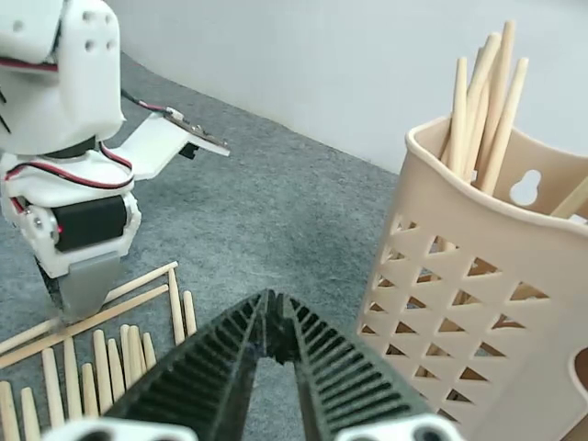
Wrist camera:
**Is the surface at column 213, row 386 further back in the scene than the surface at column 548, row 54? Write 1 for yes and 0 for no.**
0

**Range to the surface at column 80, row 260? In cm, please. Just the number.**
20.5

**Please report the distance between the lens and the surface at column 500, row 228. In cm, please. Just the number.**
13.3

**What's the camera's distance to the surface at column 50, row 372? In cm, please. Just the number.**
21.5

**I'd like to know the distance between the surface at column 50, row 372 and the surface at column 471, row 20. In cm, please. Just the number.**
42.5

